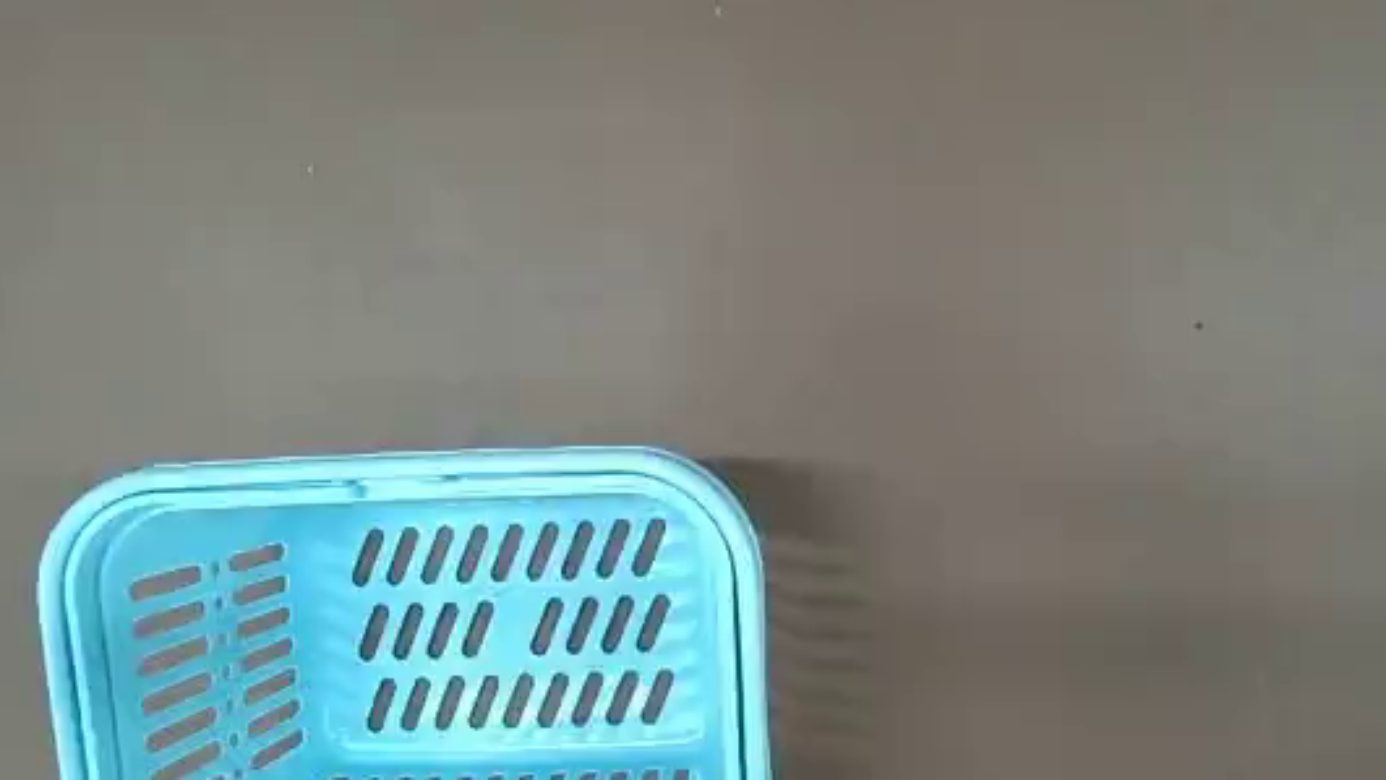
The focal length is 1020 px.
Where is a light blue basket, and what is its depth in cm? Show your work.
Position in the image: (408, 476)
Edge pixels: (52, 727), (764, 696)
Size in pixels = sqrt((764 - 52)**2 + (727 - 696)**2) = 713 px
Physical size ~ 32.4 cm
Depth = focal length * physical size / size in pixels = 1020 * 32.4 / 713 = 46.4 cm
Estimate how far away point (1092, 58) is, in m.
0.583
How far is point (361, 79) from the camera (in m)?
0.592
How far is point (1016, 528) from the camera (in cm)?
61.6
